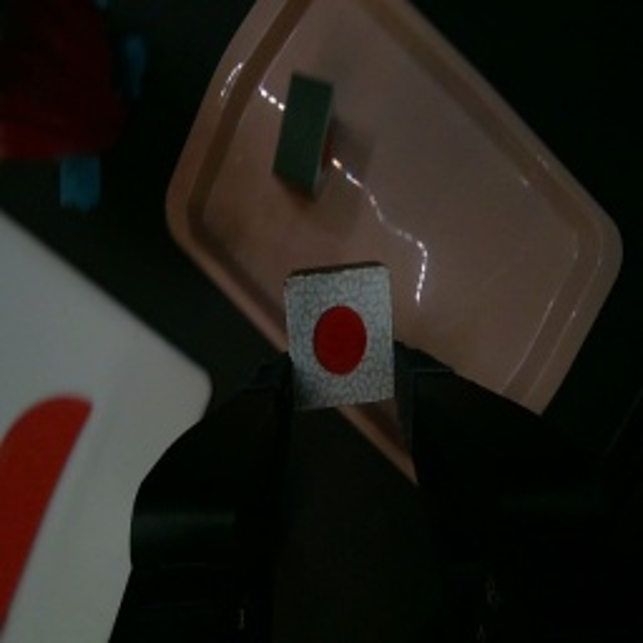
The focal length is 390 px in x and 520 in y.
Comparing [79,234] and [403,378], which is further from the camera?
[79,234]

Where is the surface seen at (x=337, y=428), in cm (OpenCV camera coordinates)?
(0.7, 4.3, 21.2)

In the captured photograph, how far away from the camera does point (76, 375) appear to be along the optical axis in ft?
0.721

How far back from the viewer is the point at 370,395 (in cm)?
13.6

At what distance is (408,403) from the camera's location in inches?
4.82

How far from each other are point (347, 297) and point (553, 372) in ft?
0.405

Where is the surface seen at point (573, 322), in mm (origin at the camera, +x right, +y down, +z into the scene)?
(121, 0, 188)

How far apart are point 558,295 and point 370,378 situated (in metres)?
0.120

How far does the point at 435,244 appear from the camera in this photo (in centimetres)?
19.8

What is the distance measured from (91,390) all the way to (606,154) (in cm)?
28.4

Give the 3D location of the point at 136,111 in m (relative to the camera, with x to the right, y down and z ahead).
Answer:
(-0.101, -0.085, 0.211)

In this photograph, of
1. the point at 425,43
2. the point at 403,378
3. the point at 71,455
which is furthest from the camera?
the point at 71,455

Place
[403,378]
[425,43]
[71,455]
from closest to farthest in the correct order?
[403,378], [425,43], [71,455]

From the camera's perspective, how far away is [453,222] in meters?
0.197

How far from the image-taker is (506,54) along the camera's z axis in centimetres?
18.7

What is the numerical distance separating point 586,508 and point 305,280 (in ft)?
0.288

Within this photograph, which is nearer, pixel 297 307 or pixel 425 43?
pixel 297 307

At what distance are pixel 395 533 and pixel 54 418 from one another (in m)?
0.200

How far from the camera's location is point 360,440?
0.211m

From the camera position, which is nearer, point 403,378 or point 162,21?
point 403,378

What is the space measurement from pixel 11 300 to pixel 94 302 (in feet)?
0.162

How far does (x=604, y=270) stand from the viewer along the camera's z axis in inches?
7.27

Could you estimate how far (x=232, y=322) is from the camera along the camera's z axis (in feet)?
0.695
